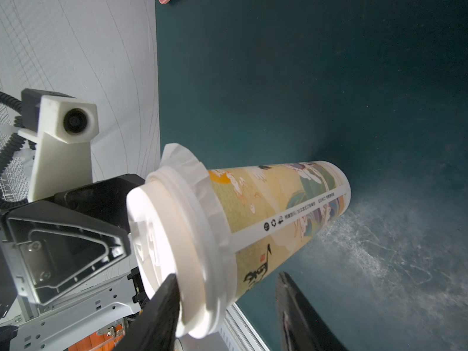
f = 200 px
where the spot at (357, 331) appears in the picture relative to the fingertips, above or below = below
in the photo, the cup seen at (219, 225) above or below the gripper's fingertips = above
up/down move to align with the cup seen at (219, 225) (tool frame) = 0.028 meters up
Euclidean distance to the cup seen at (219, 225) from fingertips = 0.029 meters
